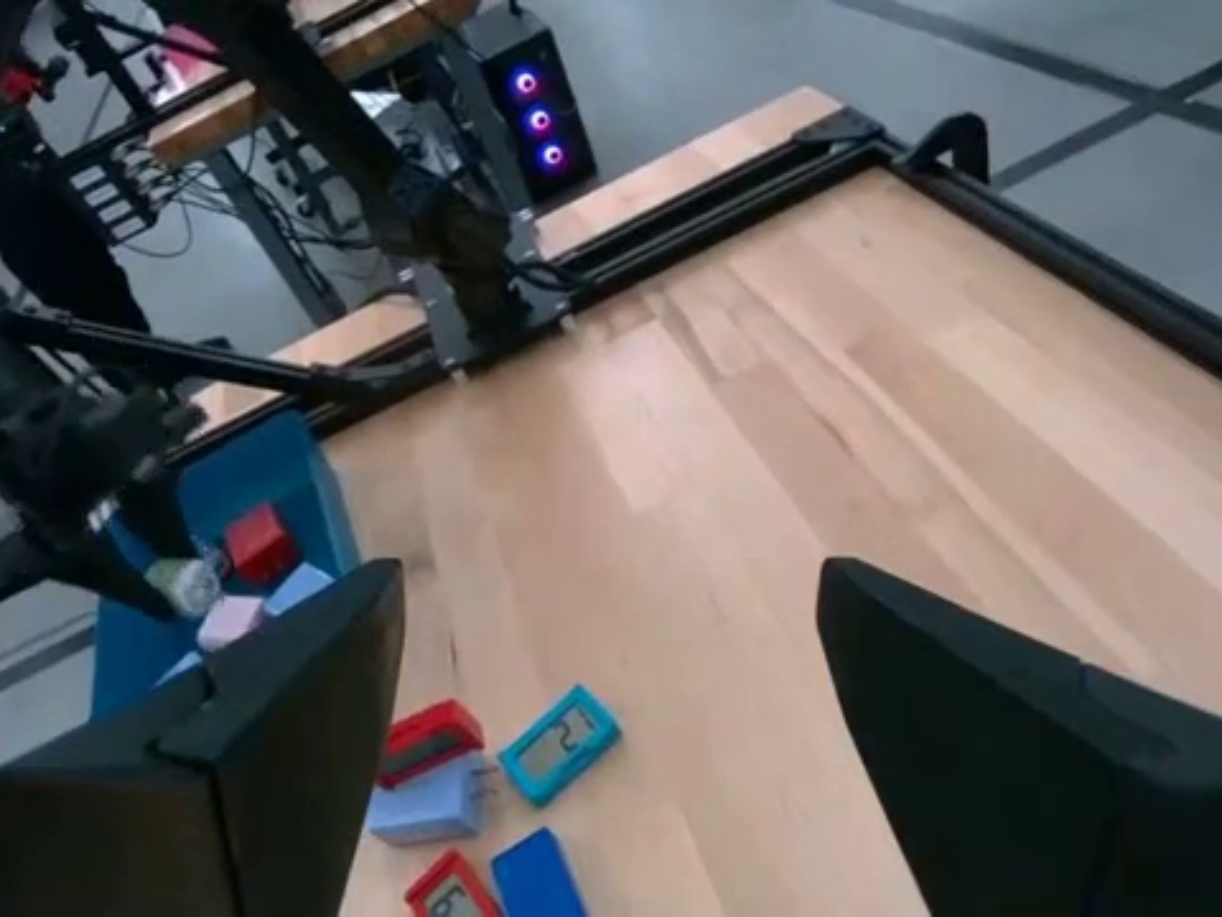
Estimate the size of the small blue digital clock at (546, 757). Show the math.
Real size ≈ 6.4 cm
Endpoints: (515, 785), (605, 706)
Size in the image = sqrt((605 - 515)^2 + (785 - 706)^2) = 120 px
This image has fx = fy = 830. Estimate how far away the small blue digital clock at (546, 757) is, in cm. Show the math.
Depth = focal length * real size / size in the image = 830 * 6.4 / 120 = 44.3 cm
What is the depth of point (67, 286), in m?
2.03
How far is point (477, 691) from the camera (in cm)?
51.4
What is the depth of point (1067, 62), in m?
2.25
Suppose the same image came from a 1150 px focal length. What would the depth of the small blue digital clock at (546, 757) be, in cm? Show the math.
Depth = focal length * real size / size in the image = 1150 * 6.4 / 120 = 61.3 cm
